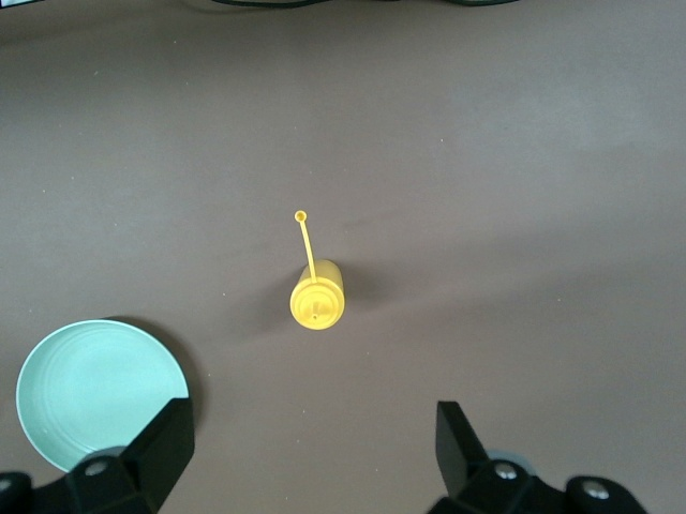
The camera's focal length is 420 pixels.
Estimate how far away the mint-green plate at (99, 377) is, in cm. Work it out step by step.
Real size ≈ 18.8 cm
Edge pixels: (28, 437), (152, 337)
Size in the image = sqrt((152 - 28)^2 + (437 - 337)^2) = 159 px
Depth = focal length * real size / size in the image = 420 * 18.8 / 159 = 49.7 cm
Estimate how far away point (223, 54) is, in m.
0.47
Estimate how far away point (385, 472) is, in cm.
53.3
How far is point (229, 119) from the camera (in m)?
0.48
